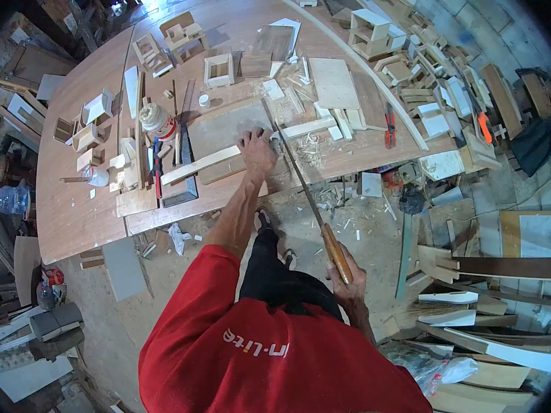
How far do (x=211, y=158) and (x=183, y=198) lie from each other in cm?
14.0

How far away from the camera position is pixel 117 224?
564mm

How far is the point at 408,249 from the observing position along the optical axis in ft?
4.292

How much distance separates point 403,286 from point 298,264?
839mm

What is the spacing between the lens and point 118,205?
565 millimetres

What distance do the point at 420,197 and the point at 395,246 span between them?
407 millimetres

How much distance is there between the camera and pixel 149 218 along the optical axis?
56.5 cm

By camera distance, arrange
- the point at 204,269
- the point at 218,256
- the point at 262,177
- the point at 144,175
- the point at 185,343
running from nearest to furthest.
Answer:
1. the point at 185,343
2. the point at 204,269
3. the point at 218,256
4. the point at 262,177
5. the point at 144,175

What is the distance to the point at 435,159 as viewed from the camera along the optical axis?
1.874 ft

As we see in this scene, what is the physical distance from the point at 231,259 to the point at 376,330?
1.532m

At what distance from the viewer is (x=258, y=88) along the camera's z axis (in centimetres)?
59.6

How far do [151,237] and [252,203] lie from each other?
4.036ft

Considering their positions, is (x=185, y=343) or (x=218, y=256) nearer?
(x=185, y=343)

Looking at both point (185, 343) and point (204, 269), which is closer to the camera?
point (185, 343)

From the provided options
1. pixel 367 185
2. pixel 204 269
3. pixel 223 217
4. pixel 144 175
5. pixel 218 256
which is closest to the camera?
pixel 204 269

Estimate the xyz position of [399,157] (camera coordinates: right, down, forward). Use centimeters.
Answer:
(39.5, -15.9, 57.8)

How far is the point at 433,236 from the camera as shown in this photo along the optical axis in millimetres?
1330

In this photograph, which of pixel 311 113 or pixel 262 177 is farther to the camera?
pixel 311 113

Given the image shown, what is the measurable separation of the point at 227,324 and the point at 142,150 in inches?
23.54

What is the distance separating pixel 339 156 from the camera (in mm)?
575

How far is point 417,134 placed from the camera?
1.843ft

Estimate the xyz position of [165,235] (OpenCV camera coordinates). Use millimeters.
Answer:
(-761, 197, 1323)

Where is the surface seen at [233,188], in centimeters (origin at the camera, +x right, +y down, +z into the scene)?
(-11.6, -5.0, 57.3)
